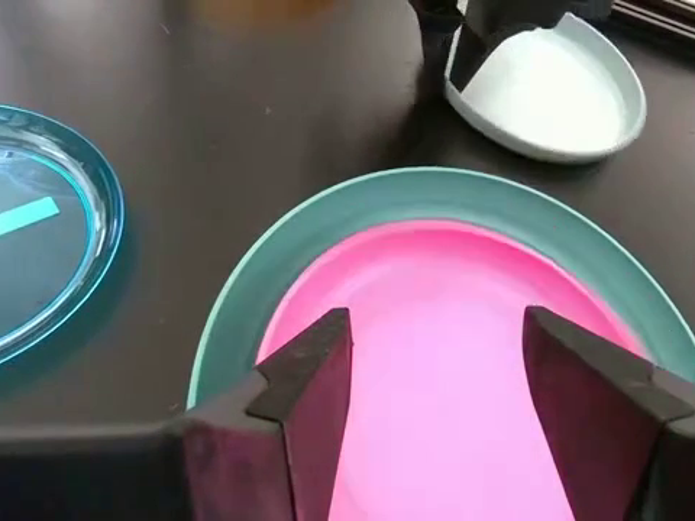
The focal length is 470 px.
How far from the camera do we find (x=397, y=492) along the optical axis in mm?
203

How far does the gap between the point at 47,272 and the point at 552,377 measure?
0.25m

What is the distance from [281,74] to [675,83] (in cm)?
38.7

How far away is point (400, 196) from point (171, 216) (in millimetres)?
130

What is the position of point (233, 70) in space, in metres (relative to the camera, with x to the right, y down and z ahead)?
(-0.080, -0.136, 0.344)

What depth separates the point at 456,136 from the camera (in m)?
0.35

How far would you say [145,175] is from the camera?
0.939 feet

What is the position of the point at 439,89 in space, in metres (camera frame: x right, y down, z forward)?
(0.074, -0.137, 0.371)

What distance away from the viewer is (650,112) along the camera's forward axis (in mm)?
405

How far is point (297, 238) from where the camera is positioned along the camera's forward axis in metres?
0.24

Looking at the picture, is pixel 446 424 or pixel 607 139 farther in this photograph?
pixel 607 139

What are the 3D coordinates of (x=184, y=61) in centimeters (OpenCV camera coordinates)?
(-11.4, -14.0, 34.1)

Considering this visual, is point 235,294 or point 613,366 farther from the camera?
point 235,294

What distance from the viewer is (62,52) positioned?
32.6 centimetres

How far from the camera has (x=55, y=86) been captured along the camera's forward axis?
31.0cm

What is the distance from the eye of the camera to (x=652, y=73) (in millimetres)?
439

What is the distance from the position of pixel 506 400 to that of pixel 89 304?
0.21m

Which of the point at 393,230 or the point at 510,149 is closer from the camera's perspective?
the point at 393,230

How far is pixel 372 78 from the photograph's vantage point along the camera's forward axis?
0.36 metres

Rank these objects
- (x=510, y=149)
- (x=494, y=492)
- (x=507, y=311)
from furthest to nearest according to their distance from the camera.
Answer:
(x=510, y=149) → (x=507, y=311) → (x=494, y=492)

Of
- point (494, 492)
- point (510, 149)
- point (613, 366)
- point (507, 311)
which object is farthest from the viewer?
point (510, 149)

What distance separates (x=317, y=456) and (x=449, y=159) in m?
0.29

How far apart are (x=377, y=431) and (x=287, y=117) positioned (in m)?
0.22
